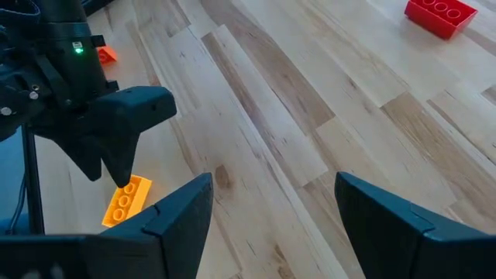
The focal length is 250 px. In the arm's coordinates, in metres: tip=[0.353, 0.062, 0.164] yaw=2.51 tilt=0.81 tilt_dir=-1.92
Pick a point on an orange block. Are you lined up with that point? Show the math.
Orange block: at (129, 196)
Spot straight below the gripper: (309, 222)
Offset right in the picture ≈ -0.207 m
Offset up in the picture ≈ 0.033 m
Picture right, in the arm's axes = (cos(yaw), sin(yaw)) = (cos(2.51), sin(2.51)) = (-0.807, 0.590)
Picture up, in the arm's axes = (-sin(yaw), cos(yaw)) = (-0.590, -0.807)
Move = offset right × picture right + offset up × picture up = -0.207 × (-0.807, 0.590) + 0.033 × (-0.590, -0.807) = (0.148, -0.149) m
New position = tip + move = (0.353, 0.062) + (0.148, -0.149) = (0.501, -0.087) m
Length of the move = √(0.148² + (-0.149)²) = 0.210 m
Lined up (within 0.02 m)? 0.210 ≥ 0.02, so no
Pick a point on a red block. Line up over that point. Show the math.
Red block: at (443, 15)
Spot straight below the gripper: (309, 222)
Offset right in the picture ≈ 0.173 m
Offset up in the picture ≈ 0.219 m
Picture right, in the arm's axes = (cos(yaw), sin(yaw)) = (cos(2.51), sin(2.51)) = (-0.807, 0.590)
Picture up, in the arm's axes = (-sin(yaw), cos(yaw)) = (-0.590, -0.807)
Move = offset right × picture right + offset up × picture up = 0.173 × (-0.807, 0.590) + 0.219 × (-0.590, -0.807) = (-0.269, -0.075) m
New position = tip + move = (0.353, 0.062) + (-0.269, -0.075) = (0.084, -0.013) m
Length of the move = √((-0.269)² + (-0.075)²) = 0.279 m
Already lined up (within 0.02 m)? 0.279 ≥ 0.02, so no
